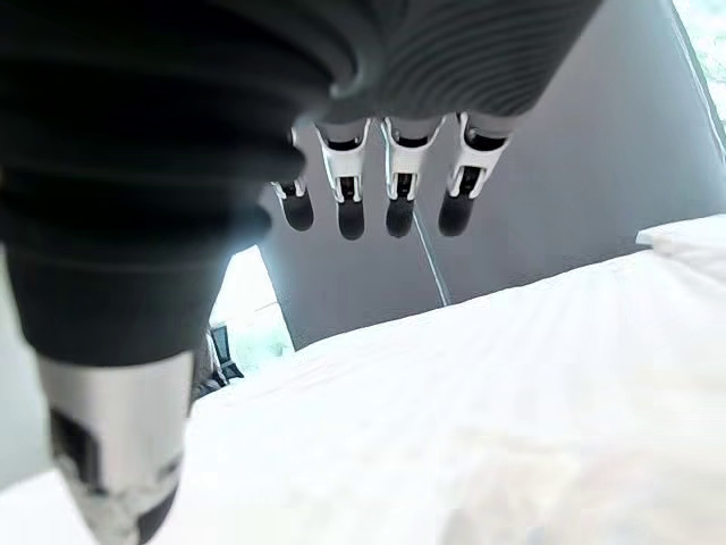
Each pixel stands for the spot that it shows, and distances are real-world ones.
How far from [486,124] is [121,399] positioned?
13.6 centimetres

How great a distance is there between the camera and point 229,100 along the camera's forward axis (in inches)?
2.28

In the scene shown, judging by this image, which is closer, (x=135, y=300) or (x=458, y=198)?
(x=135, y=300)

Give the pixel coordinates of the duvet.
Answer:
[511,432]

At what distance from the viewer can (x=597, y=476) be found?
0.20 metres

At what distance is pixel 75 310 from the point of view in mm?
64

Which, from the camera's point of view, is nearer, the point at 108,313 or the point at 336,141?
the point at 108,313

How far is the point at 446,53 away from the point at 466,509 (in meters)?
0.23

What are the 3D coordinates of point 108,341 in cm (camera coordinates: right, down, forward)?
(-4.5, 1.0, 6.8)

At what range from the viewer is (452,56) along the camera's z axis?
0.08 metres

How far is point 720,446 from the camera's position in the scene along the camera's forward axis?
0.616 feet

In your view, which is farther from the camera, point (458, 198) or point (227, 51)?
point (458, 198)

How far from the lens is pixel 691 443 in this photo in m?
0.20

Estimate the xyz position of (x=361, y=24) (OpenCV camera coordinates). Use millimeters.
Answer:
(3, -52, 71)

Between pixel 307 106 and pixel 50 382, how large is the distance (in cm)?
7.9

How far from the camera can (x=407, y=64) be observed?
0.08 meters

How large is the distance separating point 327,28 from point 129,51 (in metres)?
0.03

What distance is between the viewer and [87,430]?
80mm
